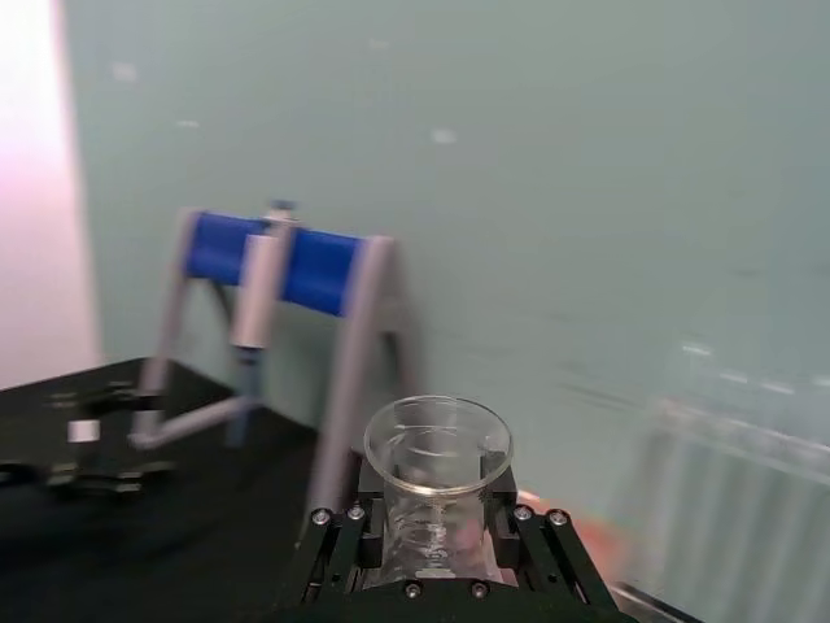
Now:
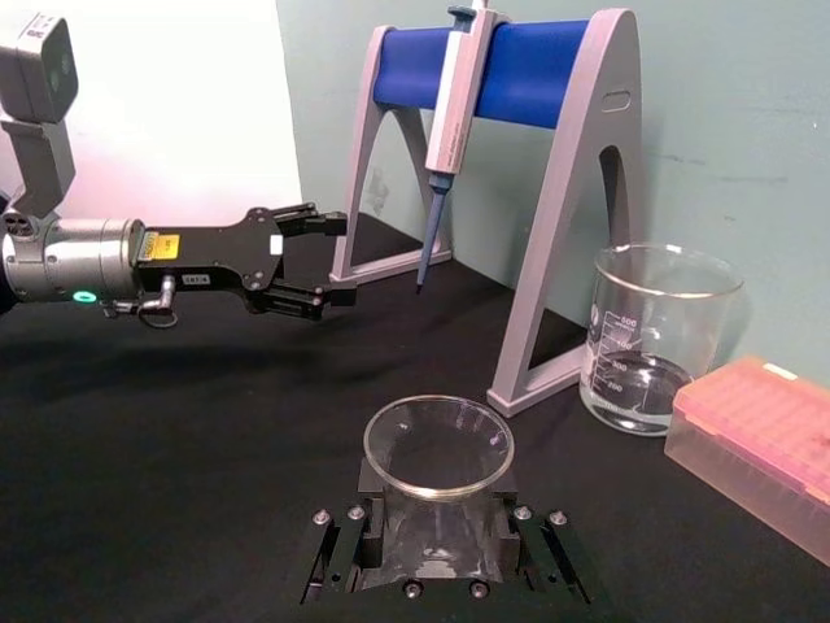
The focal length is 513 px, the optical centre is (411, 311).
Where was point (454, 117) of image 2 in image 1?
[262, 302]
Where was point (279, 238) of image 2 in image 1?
[84, 423]
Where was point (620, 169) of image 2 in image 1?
[398, 347]
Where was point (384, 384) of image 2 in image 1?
[200, 553]
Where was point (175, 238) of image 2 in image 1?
out of view
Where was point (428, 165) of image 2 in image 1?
[240, 342]
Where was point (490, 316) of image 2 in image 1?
[302, 463]
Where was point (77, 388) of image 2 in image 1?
out of view
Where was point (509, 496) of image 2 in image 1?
on the gripper
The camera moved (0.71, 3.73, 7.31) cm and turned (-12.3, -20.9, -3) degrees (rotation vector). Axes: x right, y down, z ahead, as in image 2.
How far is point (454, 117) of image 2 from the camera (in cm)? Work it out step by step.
In image 1: (262, 302)
Lens distortion: small
Corrected for the turn = (262, 302) rotated by (12.3, 20.9, 3) degrees = (456, 188)
Disparity in y = 188 - 117 = 71 px
Pixels from centre = 188 - 311 = -123 px
Depth = (focal length · move down - pixels from centre · move ahead) / disparity = (513 · 3.73 - (-123) · 7.31) / 71 = (1913.49 - (-899.13)) / 71 = 2812.62 / 71 = 39.6 cm
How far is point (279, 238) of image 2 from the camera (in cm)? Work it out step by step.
In image 1: (84, 423)
Lens distortion: small
Corrected for the turn = (84, 423) rotated by (12.3, 20.9, 3) degrees = (308, 292)
Disparity in y = 292 - 238 = 54 px
Pixels from centre = 292 - 311 = -19 px
Depth = (focal length · move down - pixels from centre · move ahead) / disparity = (513 · 3.73 - (-19) · 7.31) / 54 = (1913.49 - (-138.89)) / 54 = 2052.38 / 54 = 38.0 cm
